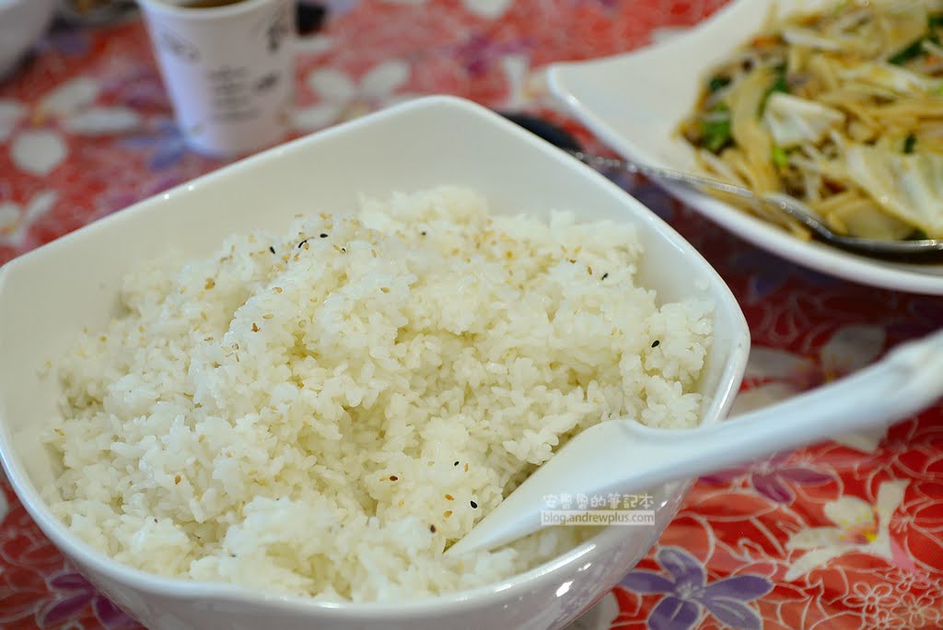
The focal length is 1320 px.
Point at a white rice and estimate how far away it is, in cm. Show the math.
Position in the image: (358, 395)
Edge pixels: (47, 489), (707, 306)
Apparent span = sqrt((707 - 47)^2 + (489 - 306)^2) = 685 px
Physical span ≈ 18.0 cm
Depth = focal length * physical span / apparent span = 1320 * 18.0 / 685 = 34.7 cm
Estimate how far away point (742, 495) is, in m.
0.400
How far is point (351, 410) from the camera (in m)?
0.347
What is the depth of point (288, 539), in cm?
31.4
